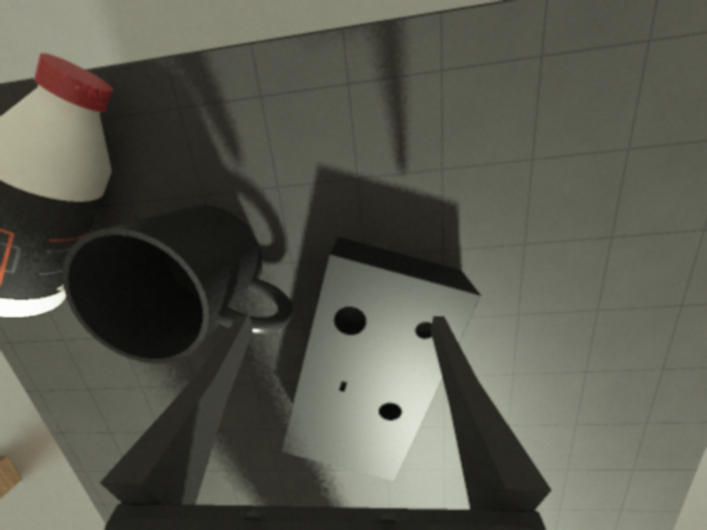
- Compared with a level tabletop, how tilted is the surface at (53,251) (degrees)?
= 67
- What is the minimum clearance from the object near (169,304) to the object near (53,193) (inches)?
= 1.4
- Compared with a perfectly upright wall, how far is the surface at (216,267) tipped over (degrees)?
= 0
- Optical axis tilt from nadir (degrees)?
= 20
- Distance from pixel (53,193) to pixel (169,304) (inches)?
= 3.6
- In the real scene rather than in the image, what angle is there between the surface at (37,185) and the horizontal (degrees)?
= 36
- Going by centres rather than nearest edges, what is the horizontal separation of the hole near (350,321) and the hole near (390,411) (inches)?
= 3.1
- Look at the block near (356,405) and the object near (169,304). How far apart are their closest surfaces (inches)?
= 0.6
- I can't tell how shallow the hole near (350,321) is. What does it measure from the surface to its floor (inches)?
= 0.6
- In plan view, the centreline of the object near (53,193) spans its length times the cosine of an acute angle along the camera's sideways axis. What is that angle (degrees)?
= 55
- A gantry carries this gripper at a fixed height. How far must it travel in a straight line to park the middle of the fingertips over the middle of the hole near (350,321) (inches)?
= 0.6
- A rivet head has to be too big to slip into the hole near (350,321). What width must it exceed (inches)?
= 0.8
